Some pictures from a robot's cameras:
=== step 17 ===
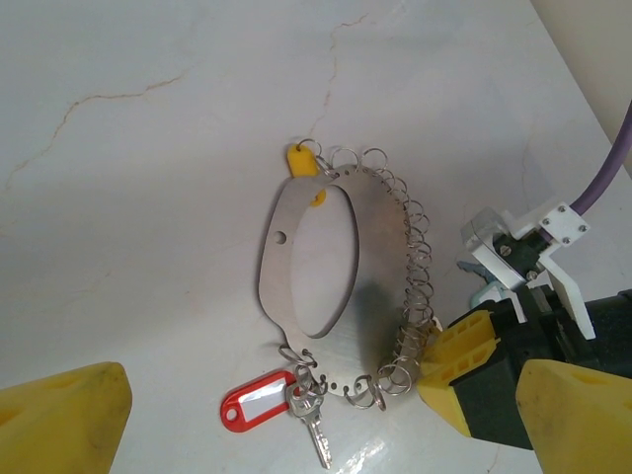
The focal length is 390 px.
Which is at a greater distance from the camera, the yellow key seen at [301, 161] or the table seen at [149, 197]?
That would be the yellow key.

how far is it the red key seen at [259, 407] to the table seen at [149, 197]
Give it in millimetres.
Roughly 137 mm.

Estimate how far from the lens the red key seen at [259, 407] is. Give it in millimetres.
220 mm, roughly.

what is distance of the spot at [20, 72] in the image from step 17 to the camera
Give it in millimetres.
It's about 216 mm away.

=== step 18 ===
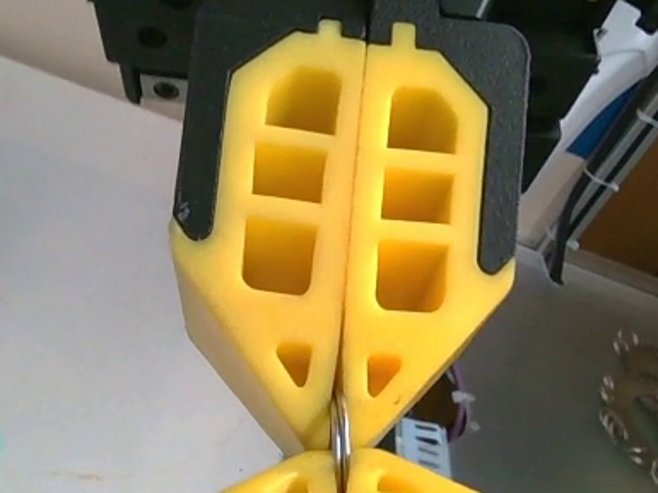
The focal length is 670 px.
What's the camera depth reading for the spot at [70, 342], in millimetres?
That's 468 mm.

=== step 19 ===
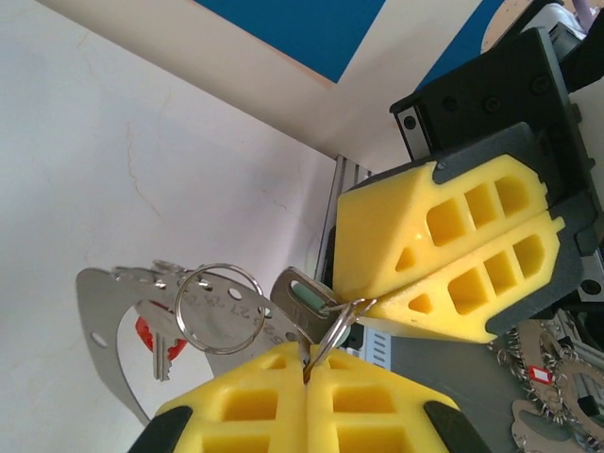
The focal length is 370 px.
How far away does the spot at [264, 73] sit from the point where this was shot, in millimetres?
Close to 672 mm.

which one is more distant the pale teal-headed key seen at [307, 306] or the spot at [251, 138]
the spot at [251, 138]

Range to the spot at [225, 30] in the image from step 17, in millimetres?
Around 298 mm.

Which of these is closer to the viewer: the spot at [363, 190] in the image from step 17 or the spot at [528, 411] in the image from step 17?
The closer one is the spot at [528, 411] in the image from step 17.

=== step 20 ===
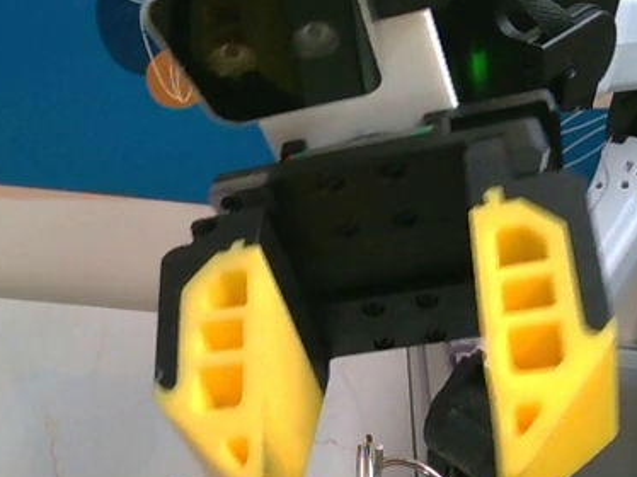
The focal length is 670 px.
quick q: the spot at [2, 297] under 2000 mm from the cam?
yes

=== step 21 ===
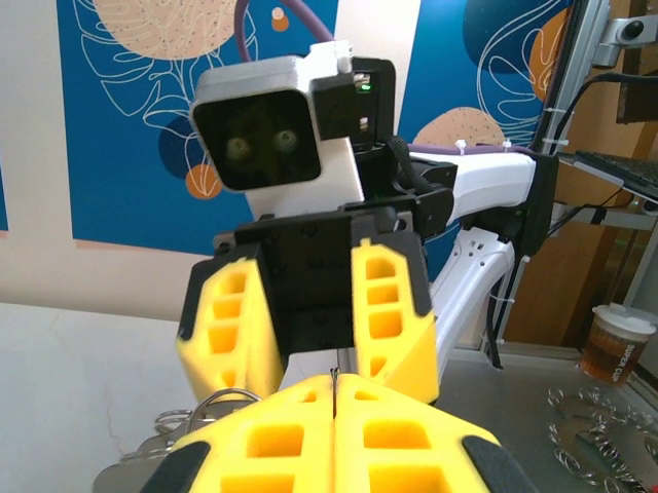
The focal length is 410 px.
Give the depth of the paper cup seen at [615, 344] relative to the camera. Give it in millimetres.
I'd say 713 mm.

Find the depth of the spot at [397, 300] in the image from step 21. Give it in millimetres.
Looks like 140 mm.

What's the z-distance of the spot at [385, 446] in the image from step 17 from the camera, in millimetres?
The camera is 250 mm from the spot at [385, 446] in the image from step 17.

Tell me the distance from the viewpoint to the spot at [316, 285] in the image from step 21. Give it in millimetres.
It's roughly 183 mm from the lens.

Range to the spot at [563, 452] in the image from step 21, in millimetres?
It's about 555 mm away.

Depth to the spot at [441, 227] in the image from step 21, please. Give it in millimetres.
292 mm from the camera.

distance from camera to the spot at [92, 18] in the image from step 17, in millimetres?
248 mm or so.

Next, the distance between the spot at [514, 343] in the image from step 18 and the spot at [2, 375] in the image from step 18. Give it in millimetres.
Best guess: 453 mm.

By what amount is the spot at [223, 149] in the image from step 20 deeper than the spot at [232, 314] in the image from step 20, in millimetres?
566 mm farther.

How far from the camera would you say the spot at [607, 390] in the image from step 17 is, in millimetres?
Approximately 73 mm.

